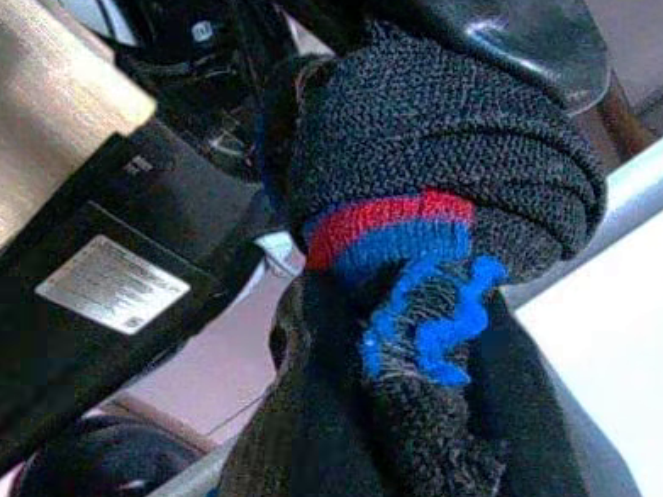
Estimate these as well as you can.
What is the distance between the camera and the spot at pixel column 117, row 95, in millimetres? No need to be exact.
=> 289
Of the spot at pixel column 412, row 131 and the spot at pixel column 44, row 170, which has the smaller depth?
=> spot at pixel column 412, row 131
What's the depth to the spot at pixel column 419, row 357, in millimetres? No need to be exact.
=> 65
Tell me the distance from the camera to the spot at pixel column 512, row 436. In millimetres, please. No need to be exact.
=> 61
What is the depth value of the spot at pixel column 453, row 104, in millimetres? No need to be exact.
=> 78
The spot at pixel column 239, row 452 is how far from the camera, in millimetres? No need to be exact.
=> 67
